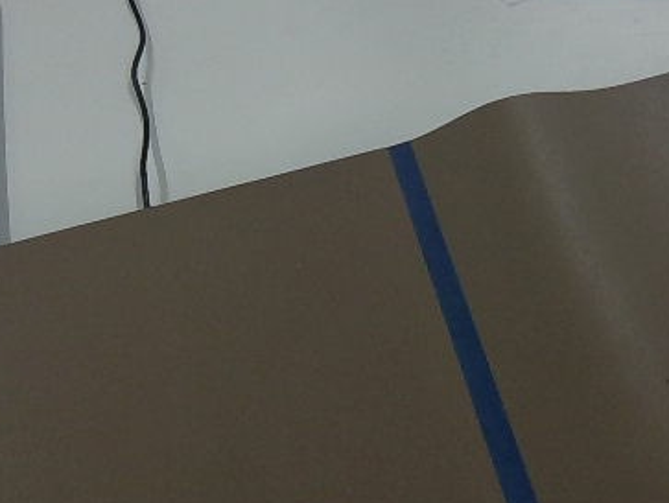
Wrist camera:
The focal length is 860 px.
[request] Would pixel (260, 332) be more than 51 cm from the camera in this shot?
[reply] no
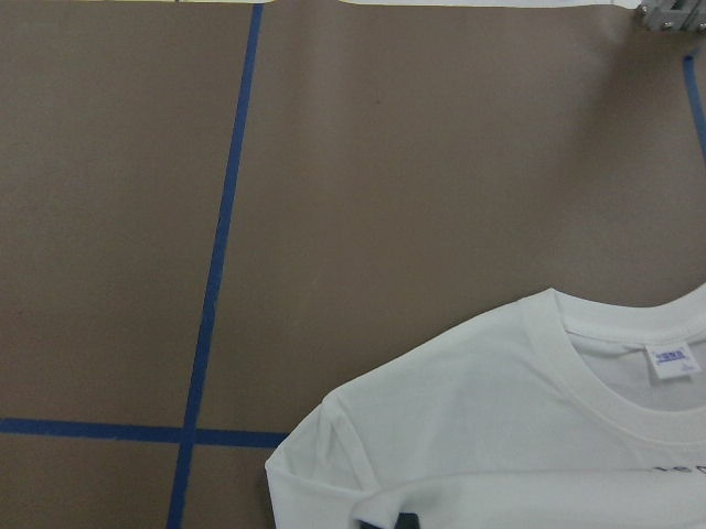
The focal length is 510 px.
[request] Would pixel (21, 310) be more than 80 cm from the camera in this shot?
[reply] no
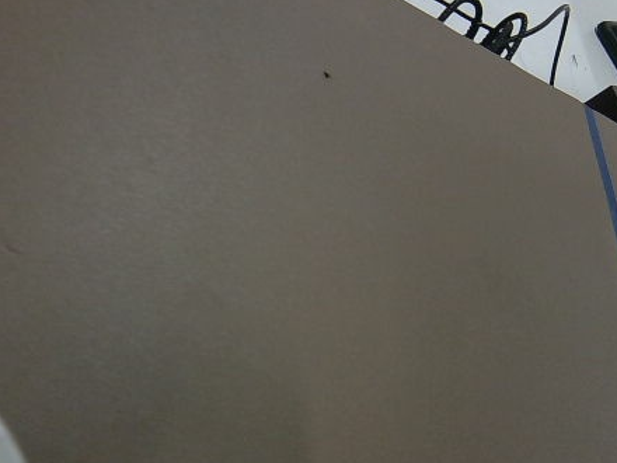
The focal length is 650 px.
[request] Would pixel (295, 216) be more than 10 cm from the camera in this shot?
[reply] yes
